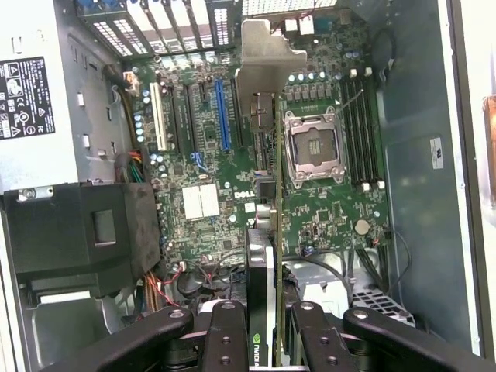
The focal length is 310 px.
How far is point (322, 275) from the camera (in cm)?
41.4
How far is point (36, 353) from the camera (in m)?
0.282
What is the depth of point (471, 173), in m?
0.261
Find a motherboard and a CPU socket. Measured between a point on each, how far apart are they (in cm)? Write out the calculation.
Motherboard: at (207, 164), depth ≈ 40.3 cm
CPU socket: at (312, 137), depth ≈ 40.4 cm
Offset across the image ≈ 14.4 cm
Depth offset = 40.4 - 40.3 = 0.1 cm
Straight-line distance = √(offset across the image² + depth offset²) = √(14.4² + 0.1²) = 14.4 cm
